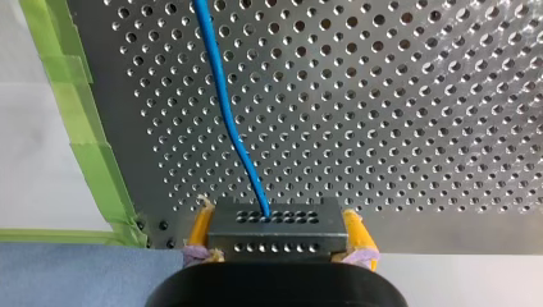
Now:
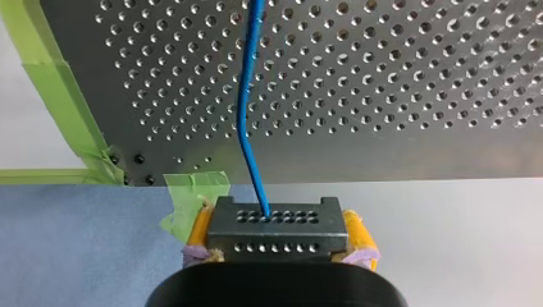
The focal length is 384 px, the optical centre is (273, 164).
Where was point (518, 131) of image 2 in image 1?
[501, 216]
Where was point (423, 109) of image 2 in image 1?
[418, 195]
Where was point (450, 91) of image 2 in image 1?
[442, 179]
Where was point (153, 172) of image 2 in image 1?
[174, 236]
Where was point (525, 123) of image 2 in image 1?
[508, 210]
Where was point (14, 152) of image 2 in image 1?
[48, 215]
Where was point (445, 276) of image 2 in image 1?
out of view
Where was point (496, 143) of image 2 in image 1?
[483, 226]
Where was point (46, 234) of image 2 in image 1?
[62, 288]
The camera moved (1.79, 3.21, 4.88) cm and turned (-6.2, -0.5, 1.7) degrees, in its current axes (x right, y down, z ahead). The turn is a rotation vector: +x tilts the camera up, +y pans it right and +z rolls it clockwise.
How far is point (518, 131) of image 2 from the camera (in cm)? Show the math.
Match in image 1: (501, 216)
Lens distortion: small
Corrected for the turn = (501, 216) rotated by (6.2, 0.5, -1.7) degrees = (505, 168)
Disparity in y = 168 - 131 = 37 px
Pixels from centre = 168 - 164 = 4 px
Depth = (focal length · move down - pixels from centre · move ahead) / disparity = (384 · 3.21 - 4 · 4.88) / 37 = (1232.64 - 19.52) / 37 = 1213.12 / 37 = 32.8 cm
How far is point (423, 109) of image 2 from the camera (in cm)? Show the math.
Match in image 1: (418, 195)
Lens distortion: small
Corrected for the turn = (418, 195) rotated by (6.2, 0.5, -1.7) degrees = (422, 149)
Disparity in y = 149 - 109 = 40 px
Pixels from centre = 149 - 164 = -15 px
Depth = (focal length · move down - pixels from centre · move ahead) / disparity = (384 · 3.21 - (-15) · 4.88) / 40 = (1232.64 - (-73.2)) / 40 = 1305.84 / 40 = 32.6 cm
